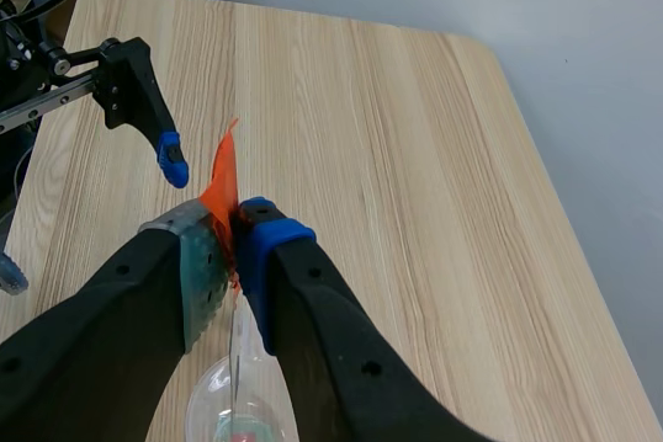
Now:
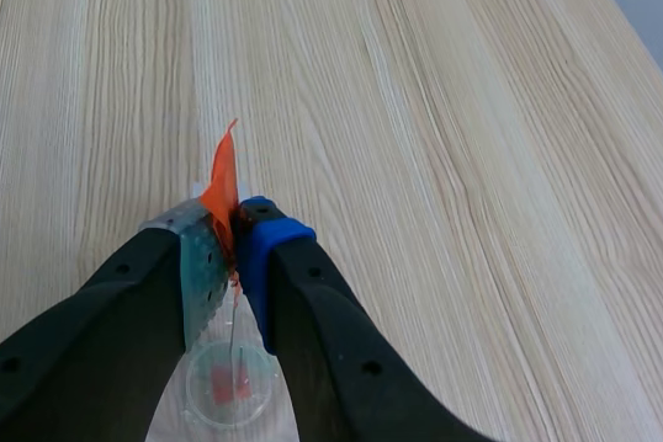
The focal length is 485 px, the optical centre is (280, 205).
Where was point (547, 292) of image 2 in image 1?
[474, 404]
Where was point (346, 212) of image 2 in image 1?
hidden
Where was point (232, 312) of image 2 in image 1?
[249, 395]
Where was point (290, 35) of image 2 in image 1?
[307, 180]
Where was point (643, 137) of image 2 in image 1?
[558, 291]
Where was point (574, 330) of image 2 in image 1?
[490, 435]
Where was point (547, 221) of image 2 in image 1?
[480, 349]
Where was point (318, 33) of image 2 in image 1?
[328, 181]
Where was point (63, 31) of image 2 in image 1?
[140, 157]
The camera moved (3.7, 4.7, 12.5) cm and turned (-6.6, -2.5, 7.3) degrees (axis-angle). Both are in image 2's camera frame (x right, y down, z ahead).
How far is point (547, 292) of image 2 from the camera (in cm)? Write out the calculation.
In image 1: (474, 404)
Lens distortion: small
Without the rotation = (474, 404) rotated by (6.6, 2.5, -7.3) degrees = (511, 318)
Parallax in x = 511 - 547 = -36 px
Pixels from centre = 511 - 280 = 231 px
Depth = (focal length * move right - pixels from centre * move ahead) / parallax = (485 * 3.7 - 231 * 12.5) / (-36) = (1794.5 - 2887.5) / (-36) = -1093 / (-36) = 30.4 cm
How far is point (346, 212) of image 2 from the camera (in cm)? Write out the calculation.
In image 1: hidden, so can't triangulate
Depth by eye: about 32.3 cm
